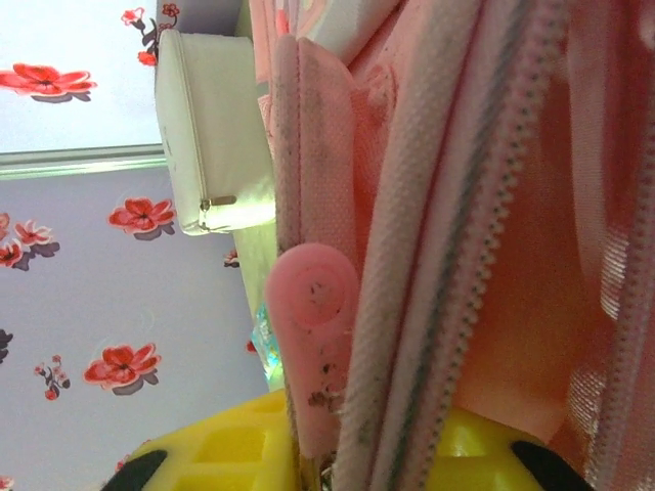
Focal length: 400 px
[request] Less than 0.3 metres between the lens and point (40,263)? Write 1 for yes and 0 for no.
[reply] 0
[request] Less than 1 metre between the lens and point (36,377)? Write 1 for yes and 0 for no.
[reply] 1
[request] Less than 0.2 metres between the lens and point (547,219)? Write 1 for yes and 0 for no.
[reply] 1
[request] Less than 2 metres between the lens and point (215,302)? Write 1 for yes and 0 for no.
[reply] 1
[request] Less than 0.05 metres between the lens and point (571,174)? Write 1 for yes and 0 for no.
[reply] 0
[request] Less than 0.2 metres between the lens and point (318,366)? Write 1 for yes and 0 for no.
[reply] 1
